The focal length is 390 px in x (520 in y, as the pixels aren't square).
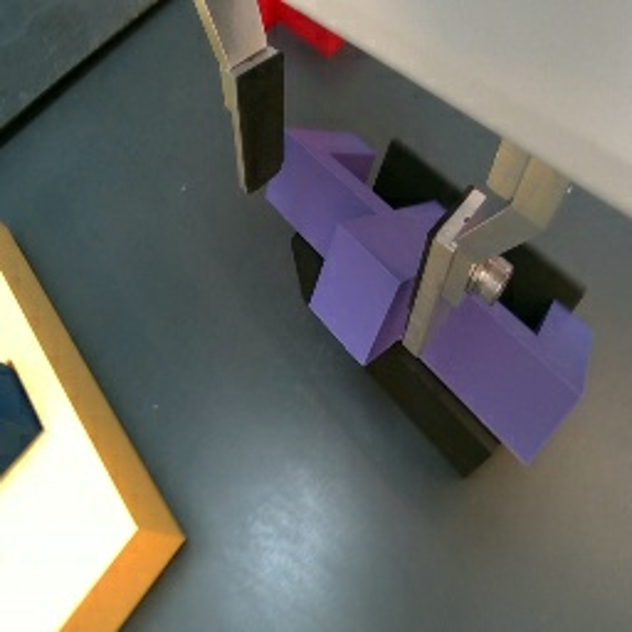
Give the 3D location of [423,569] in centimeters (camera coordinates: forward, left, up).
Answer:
(18.8, -5.6, -9.2)

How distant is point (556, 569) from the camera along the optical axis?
7.12 inches

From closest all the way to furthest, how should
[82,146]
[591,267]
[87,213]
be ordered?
1. [591,267]
2. [87,213]
3. [82,146]

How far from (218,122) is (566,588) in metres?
0.313

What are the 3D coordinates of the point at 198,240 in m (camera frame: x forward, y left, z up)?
(0.270, 0.077, 0.041)

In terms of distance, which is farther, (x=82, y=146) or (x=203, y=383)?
(x=82, y=146)

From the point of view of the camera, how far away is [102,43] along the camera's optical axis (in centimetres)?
34.6

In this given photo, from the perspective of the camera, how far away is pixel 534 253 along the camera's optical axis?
0.195 metres

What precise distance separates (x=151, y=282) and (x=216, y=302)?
49 mm

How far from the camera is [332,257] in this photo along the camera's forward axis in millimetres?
150

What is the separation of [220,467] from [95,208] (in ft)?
0.609

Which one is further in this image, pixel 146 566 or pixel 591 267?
pixel 591 267

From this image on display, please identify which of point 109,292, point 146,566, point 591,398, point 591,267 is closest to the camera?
point 146,566

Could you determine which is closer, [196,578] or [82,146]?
[196,578]

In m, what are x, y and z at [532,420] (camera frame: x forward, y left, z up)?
(0.147, -0.086, -0.029)

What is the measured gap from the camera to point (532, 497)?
0.631 ft

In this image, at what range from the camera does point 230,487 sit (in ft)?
0.692

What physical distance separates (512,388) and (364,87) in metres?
0.221

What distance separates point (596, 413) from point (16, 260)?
1.166 ft

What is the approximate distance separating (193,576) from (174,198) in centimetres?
19.2

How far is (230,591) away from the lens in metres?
0.194

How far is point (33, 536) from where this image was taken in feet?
0.526

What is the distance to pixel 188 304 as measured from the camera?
0.830 feet
